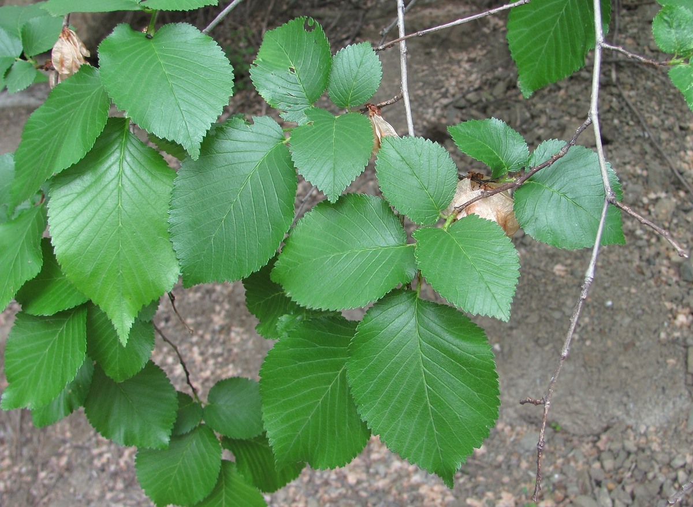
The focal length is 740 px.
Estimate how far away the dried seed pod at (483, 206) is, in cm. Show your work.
Edges: (449, 204), (519, 228)
Physical size ~ 3.7 cm
Apparent size = sqrt((519 - 449)**2 + (228 - 204)**2) = 74 px
Distance = focal length * physical size / apparent size = 740 * 3.7 / 74 = 37.0 cm
